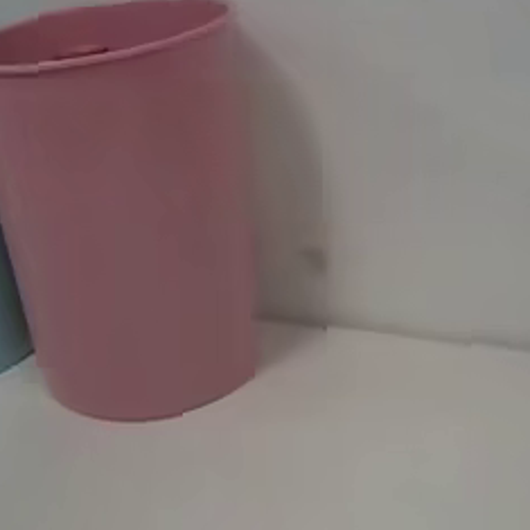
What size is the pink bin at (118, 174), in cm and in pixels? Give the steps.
True span ≈ 26.5 cm
Edges: (87, 7), (143, 418)
Span in the image = √((143 - 87)² + (418 - 7)²) = 415 px
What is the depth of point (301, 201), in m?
0.583
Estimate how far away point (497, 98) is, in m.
0.489
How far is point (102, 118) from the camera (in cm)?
44.9
